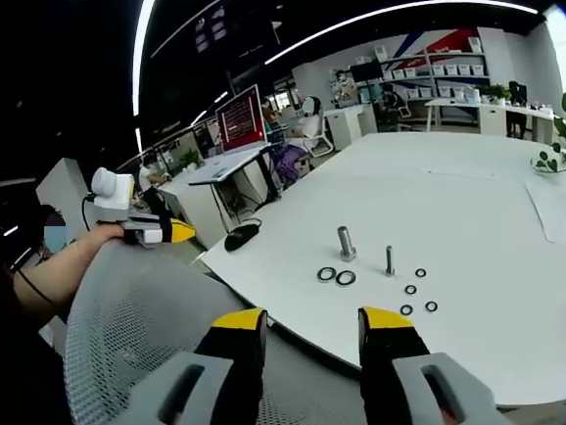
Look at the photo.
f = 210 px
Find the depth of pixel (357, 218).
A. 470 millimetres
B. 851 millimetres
A
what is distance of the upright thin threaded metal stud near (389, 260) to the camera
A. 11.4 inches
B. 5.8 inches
A
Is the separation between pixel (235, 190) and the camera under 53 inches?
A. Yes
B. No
B
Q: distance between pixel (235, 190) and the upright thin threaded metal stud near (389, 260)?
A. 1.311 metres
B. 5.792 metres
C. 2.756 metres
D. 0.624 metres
C
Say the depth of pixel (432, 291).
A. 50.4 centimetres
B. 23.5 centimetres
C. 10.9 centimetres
B
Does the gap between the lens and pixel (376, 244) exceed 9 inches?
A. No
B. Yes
B
